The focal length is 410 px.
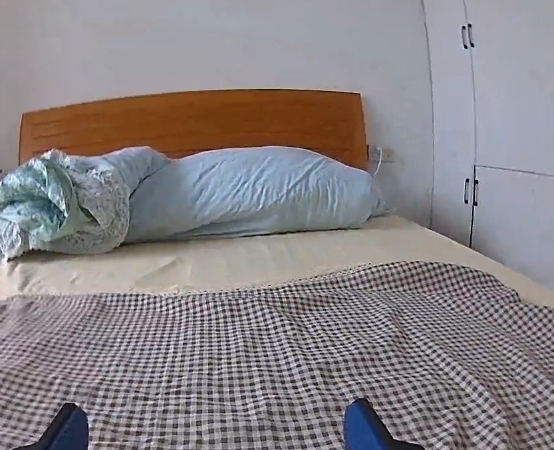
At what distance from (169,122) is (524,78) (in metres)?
1.595

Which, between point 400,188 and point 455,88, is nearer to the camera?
point 455,88

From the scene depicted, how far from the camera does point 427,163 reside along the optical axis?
86.72 inches

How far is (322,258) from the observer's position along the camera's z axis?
105.8cm

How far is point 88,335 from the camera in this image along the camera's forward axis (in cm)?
59.1

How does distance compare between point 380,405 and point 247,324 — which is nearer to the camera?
point 380,405

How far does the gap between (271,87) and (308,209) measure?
953 mm

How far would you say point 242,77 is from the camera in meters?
1.999

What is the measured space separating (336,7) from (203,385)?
6.995ft

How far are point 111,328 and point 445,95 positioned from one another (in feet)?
6.645

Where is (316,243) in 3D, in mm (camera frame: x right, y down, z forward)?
(116, 53, 1210)

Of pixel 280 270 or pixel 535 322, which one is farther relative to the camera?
pixel 280 270

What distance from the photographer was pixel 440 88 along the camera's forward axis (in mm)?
2045

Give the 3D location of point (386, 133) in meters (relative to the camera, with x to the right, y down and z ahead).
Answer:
(0.595, -0.508, 2.143)

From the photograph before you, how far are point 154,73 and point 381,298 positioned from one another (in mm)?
1696

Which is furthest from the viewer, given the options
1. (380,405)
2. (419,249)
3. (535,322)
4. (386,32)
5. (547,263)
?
(386,32)

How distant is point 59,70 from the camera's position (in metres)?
1.843

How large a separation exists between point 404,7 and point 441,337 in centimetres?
211.5

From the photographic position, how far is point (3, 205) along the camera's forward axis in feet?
3.633

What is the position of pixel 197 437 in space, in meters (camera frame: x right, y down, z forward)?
(-0.075, 0.207, 0.359)

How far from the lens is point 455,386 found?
1.461ft

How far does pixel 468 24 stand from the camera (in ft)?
5.480

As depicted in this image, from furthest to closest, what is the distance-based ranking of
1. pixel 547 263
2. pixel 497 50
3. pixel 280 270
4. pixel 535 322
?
pixel 497 50 > pixel 547 263 > pixel 280 270 > pixel 535 322
